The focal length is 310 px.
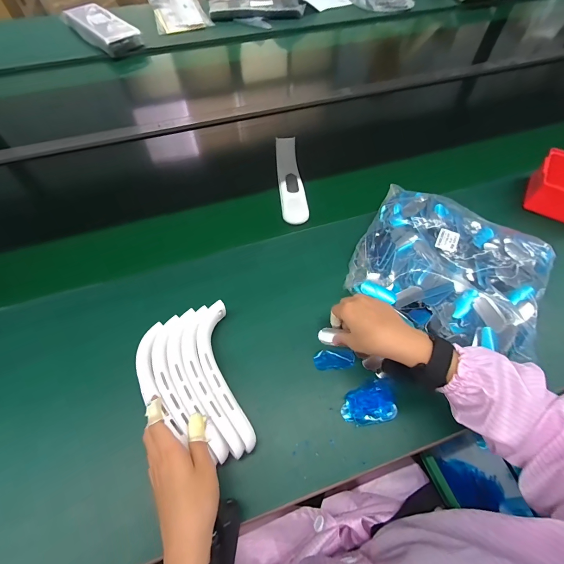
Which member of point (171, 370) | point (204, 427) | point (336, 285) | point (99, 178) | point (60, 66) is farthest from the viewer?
point (99, 178)

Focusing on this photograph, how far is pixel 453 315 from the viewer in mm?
465

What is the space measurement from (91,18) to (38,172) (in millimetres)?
652

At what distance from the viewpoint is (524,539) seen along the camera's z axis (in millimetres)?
247

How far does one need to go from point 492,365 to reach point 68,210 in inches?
67.33

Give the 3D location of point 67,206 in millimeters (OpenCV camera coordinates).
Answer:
(-1002, -353, 1438)

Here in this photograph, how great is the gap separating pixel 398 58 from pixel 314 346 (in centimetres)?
185.3

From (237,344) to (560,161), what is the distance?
687mm

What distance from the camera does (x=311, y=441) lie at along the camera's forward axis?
0.396m

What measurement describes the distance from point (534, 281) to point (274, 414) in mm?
452

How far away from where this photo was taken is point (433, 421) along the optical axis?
40.0 centimetres

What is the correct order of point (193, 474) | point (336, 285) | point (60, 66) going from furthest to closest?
point (60, 66) → point (336, 285) → point (193, 474)

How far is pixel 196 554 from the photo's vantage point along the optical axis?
0.273 metres

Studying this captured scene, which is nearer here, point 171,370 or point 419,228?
point 171,370

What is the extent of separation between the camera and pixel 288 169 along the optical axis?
659 millimetres

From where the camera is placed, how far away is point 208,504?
0.979 feet

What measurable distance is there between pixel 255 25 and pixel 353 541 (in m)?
1.311

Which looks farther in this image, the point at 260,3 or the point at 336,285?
the point at 260,3

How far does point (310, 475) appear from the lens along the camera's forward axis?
0.374 metres

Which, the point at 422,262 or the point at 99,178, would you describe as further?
the point at 99,178

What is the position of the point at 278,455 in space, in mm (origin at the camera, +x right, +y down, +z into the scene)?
(-4, 219, 387)

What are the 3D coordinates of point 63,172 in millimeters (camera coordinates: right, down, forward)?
(-1001, -503, 1410)

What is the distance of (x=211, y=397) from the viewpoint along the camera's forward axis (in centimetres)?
38.0
